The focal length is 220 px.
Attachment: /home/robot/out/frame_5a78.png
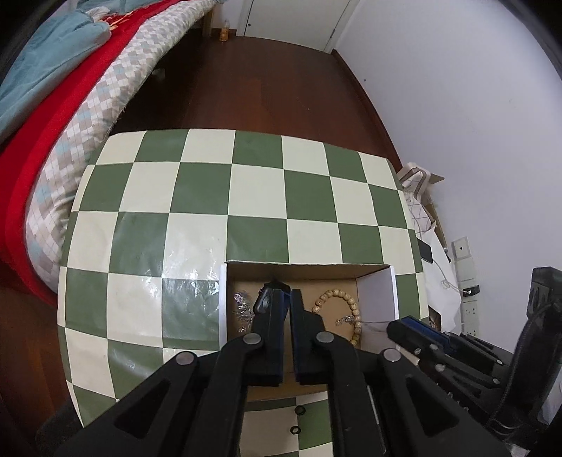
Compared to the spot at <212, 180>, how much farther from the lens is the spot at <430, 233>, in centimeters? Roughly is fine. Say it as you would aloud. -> forty-four centimetres
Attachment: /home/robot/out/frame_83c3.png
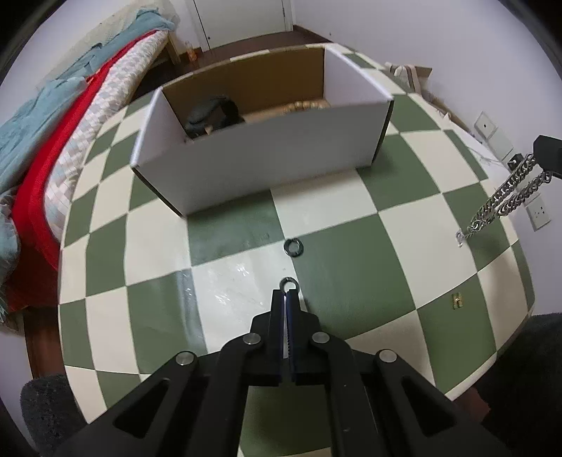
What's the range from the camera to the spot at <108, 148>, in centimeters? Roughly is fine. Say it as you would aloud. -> twenty-four centimetres
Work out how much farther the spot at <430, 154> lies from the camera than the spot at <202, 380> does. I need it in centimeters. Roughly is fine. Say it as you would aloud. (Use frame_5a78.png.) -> seventy-three centimetres
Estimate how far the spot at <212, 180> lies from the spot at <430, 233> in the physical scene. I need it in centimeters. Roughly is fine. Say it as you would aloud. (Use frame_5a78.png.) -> eighty-two centimetres
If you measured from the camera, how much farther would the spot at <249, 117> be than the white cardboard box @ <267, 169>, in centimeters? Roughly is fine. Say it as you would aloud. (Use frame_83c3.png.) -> six centimetres
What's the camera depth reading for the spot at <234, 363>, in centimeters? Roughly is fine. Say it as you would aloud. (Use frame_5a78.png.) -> six centimetres
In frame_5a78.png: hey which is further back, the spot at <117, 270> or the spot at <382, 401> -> the spot at <117, 270>
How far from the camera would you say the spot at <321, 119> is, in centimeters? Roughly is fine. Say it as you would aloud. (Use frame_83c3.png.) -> twelve centimetres
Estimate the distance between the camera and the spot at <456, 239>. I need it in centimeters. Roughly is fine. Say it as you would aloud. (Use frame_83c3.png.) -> fourteen centimetres
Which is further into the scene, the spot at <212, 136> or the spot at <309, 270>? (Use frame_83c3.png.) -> the spot at <309, 270>
